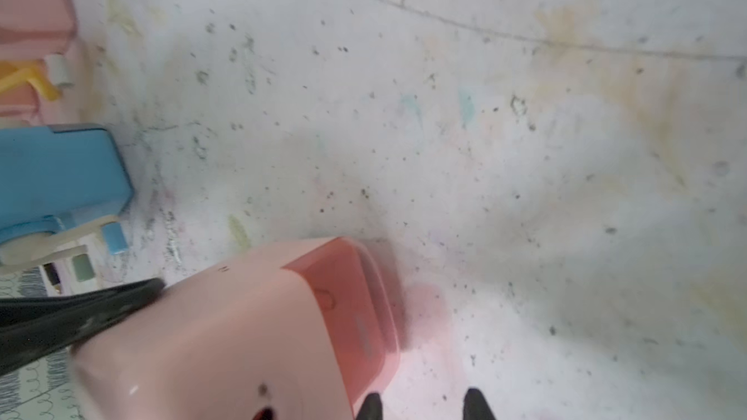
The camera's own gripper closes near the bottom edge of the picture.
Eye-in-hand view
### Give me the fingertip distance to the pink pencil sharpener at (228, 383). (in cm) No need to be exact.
5 centimeters

